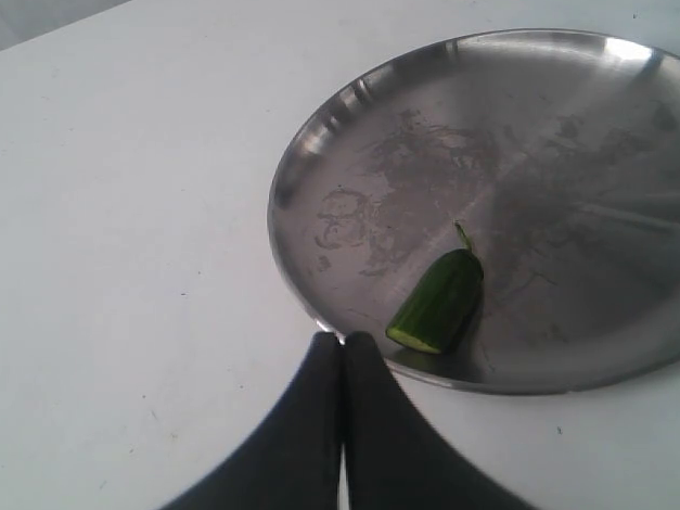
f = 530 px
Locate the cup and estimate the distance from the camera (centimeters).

Can't see any cup.

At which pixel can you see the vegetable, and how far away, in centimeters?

(438, 303), 21 centimeters

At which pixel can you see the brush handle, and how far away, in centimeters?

Not in this picture.

